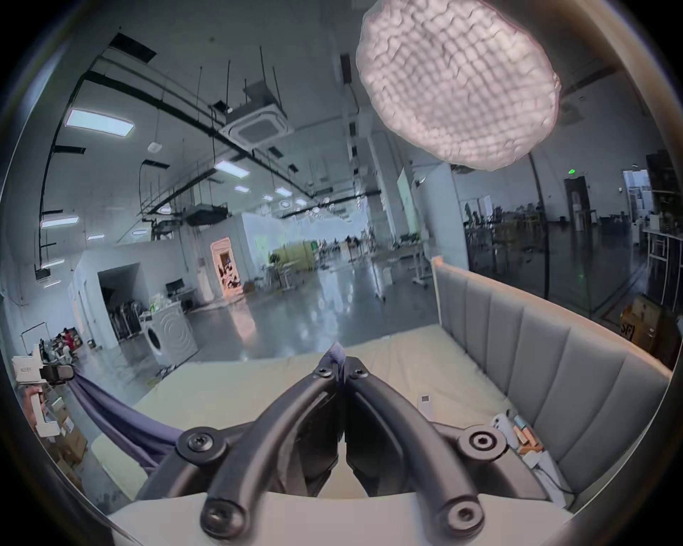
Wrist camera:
Nearer to camera: point (422, 306), or point (309, 319)?

Point (422, 306)

Identify the one closer to the camera: point (241, 352) or point (418, 370).

Point (418, 370)

Need depth of point (398, 210) from the camera. In meters, please.

About 3.52 metres

Need depth of point (435, 359) from the camera. In meters, please.

About 0.79 metres

What's the depth of point (274, 388) in this frame, in meters?

About 0.87 metres

What is the true 3D distance from point (274, 388) to point (309, 319), in meters?

About 2.32 metres

